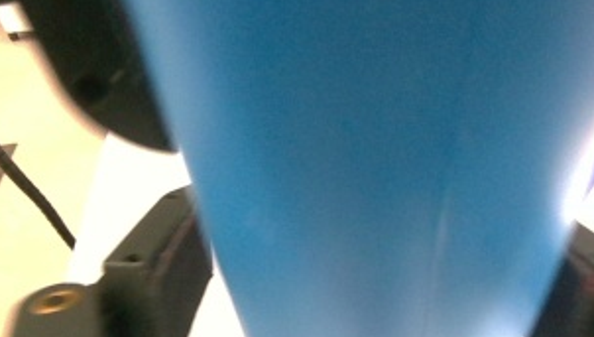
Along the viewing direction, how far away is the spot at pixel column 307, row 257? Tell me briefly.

The spot at pixel column 307, row 257 sits about 6.3 cm away.

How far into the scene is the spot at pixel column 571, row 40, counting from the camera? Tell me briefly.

Its depth is about 5.3 cm.

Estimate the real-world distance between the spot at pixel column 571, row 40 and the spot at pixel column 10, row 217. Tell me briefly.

They're about 182.4 cm apart.

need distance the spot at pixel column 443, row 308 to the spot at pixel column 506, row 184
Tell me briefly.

Looks like 2.6 cm.

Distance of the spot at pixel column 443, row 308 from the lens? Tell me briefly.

Maybe 6.9 cm.

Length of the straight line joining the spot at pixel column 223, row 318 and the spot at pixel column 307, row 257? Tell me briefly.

Around 23.2 cm, point to point.

